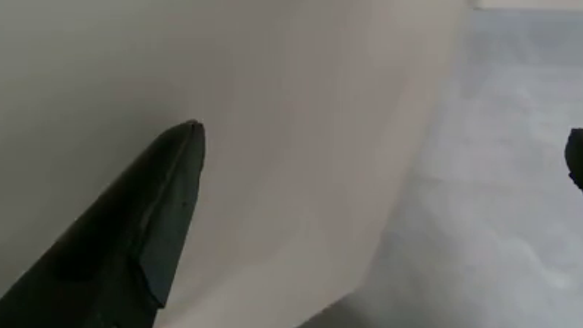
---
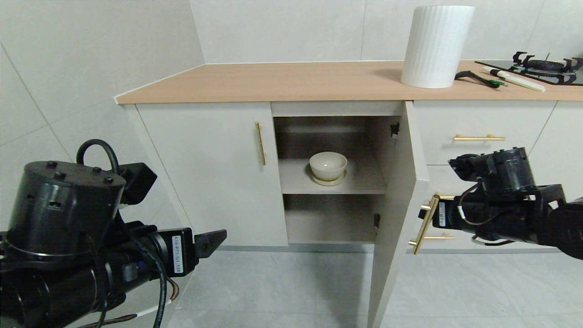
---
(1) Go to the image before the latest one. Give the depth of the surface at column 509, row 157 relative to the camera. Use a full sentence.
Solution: Relative to the camera, the surface at column 509, row 157 sits at a depth of 65.1 cm.
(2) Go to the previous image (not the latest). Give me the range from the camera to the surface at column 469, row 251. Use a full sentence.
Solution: The surface at column 469, row 251 appears at a camera distance of 65.8 cm.
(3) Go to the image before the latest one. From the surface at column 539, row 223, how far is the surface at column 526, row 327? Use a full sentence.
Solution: A straight line from the surface at column 539, row 223 to the surface at column 526, row 327 would be 14.4 cm long.
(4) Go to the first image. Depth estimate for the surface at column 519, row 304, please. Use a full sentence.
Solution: Measured from the camera, the surface at column 519, row 304 is 63.1 cm away.
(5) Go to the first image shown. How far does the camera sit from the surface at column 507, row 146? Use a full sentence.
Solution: The surface at column 507, row 146 sits 65.3 cm from the camera.
